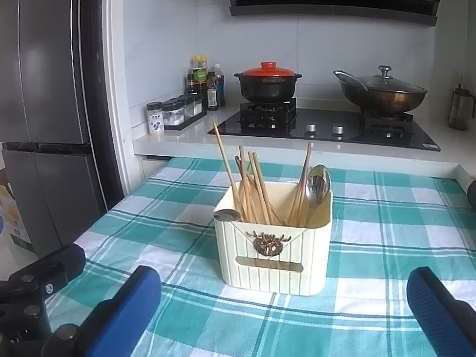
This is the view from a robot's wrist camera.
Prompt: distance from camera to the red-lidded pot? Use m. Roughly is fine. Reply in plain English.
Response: The distance from the camera to the red-lidded pot comes out to 1.02 metres.

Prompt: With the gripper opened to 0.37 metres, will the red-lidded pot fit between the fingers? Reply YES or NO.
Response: YES

